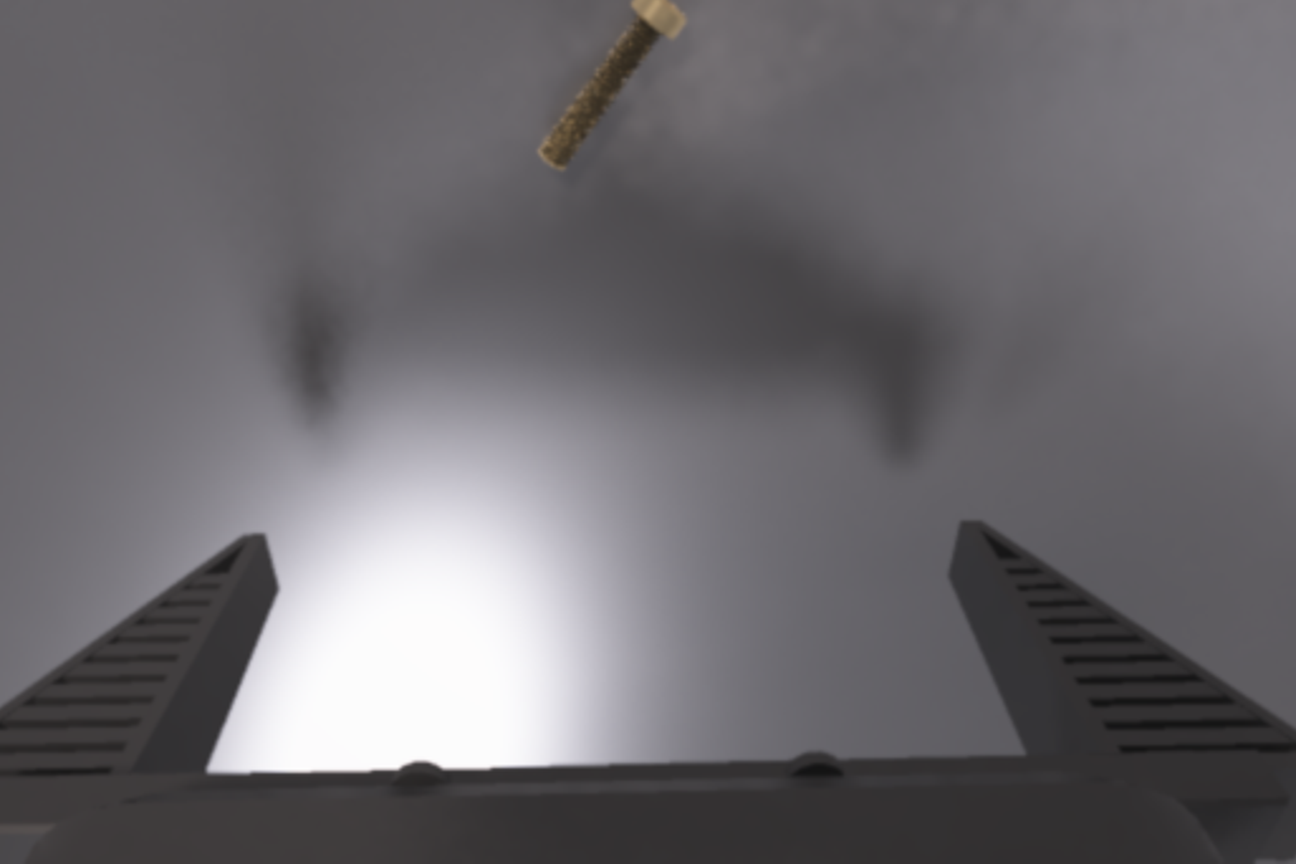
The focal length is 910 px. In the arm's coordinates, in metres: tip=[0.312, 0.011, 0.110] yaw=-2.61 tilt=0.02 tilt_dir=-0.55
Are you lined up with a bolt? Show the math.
Bolt: at (612, 74)
Going straight down, the gripper lands at: (614, 494)
Error right in the image ~ 0.000 m
Error up in the image ~ 0.061 m
Image right, in the arm's axes = (cos(yaw), sin(yaw)) = (cos(-2.61), sin(-2.61)) = (-0.862, -0.507)
Image up, in the arm's axes = (-sin(yaw), cos(yaw)) = (0.507, -0.862)
Move = error right * image right + error up * image up = 0.000 * (-0.862, -0.507) + 0.061 * (0.507, -0.862) = (0.031, -0.053) m
New position = tip + move = (0.312, 0.011) + (0.031, -0.053) = (0.343, -0.042) m
Distance to move = sqrt(0.031**2 + (-0.053)**2) = 0.061 m
Lined up (within 0.02 m)? 0.061 >= 0.02, so no
